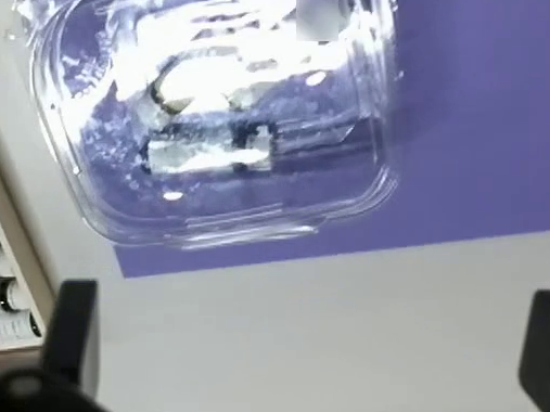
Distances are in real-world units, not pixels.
The straight-line distance between point (542, 228) and point (506, 382) is 12.1 cm.
The 3D distance between point (536, 248) and point (414, 38) comes to 15.3 cm.
The camera is separated from point (515, 128) by 46.7 cm.
The distance from point (418, 184) to point (37, 180) is 24.3 cm.
